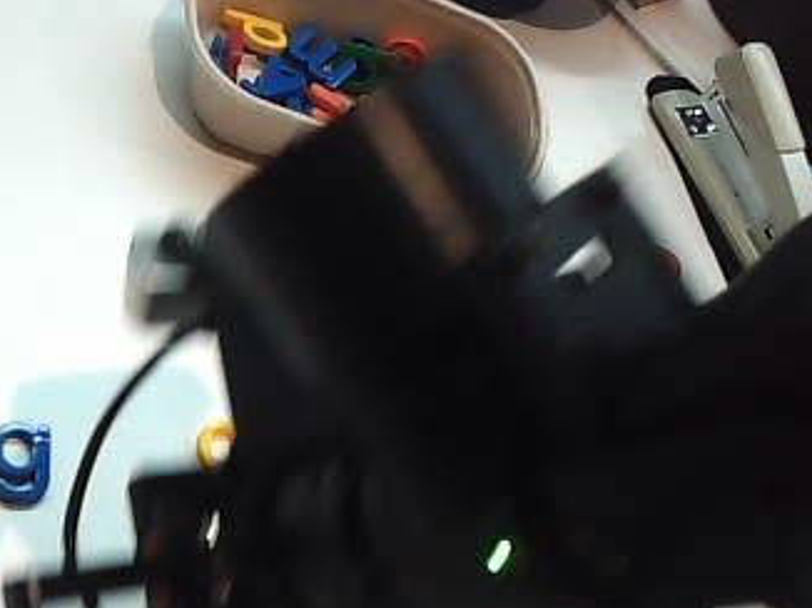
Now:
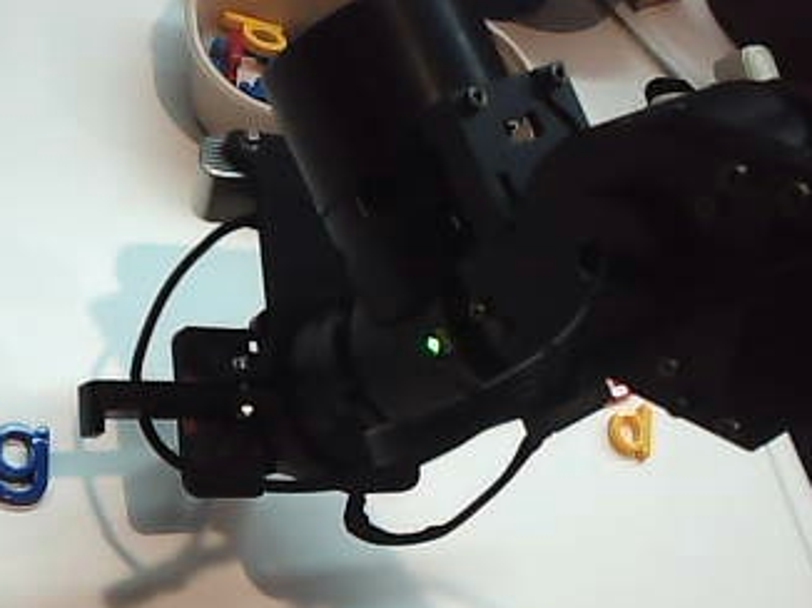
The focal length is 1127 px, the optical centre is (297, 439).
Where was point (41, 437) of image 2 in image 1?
[42, 435]
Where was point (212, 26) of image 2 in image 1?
[213, 24]
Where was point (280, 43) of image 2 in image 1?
[281, 41]
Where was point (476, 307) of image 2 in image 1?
moved
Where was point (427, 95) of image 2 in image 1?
moved
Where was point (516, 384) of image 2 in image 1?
moved
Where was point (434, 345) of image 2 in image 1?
moved
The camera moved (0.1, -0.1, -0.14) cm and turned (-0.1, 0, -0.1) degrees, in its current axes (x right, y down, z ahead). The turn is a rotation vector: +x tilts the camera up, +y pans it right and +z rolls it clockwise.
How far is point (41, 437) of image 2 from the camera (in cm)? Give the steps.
Same point in image 1: (42, 435)
Lens distortion: small
Without the rotation = (42, 435) rotated by (0.1, 0, 0.1) degrees = (42, 433)
Parallax in y = 433 - 437 = -4 px, too small to triangulate
Depth by eye ≈ 44.1 cm
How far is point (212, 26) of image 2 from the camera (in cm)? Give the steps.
Same point in image 1: (213, 24)
Lens distortion: small
Without the rotation = (213, 24) rotated by (0.1, 0, 0.1) degrees = (214, 22)
Parallax in y = 22 - 26 = -4 px, too small to triangulate
Depth by eye ≈ 55.4 cm
